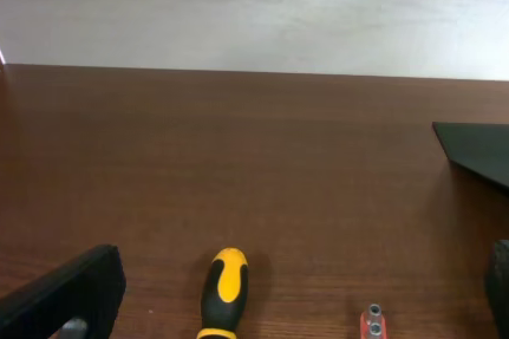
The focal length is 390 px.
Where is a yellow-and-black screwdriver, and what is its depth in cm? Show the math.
Position in the image: (226, 287)
Opposite edges: (203, 291), (245, 298)
Span in pixels = √((245 − 203)² + (298 − 291)²) = 43 px
Real span ≈ 2.7 cm
Depth = focal length × real span / span in pixels = 390 × 2.7 / 43 = 24.5 cm
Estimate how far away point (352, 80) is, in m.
0.60
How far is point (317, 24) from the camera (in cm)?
58.7
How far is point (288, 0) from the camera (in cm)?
57.2
